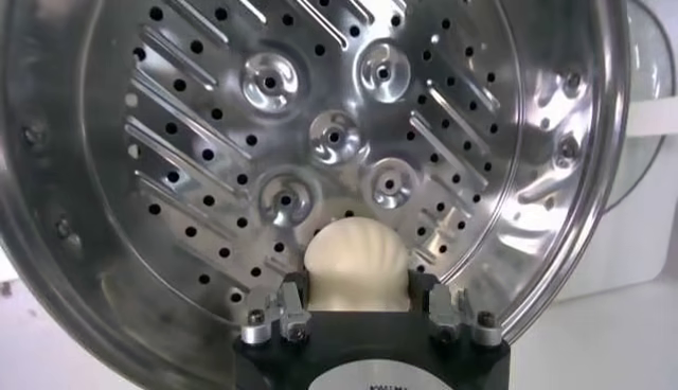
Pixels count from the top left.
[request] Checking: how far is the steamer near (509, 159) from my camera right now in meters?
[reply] 0.260
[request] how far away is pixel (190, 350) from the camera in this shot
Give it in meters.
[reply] 0.189
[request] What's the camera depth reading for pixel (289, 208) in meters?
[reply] 0.228
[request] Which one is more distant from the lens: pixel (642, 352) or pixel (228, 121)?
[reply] pixel (642, 352)
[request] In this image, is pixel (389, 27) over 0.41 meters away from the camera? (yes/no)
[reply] No.
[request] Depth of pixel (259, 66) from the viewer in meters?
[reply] 0.202
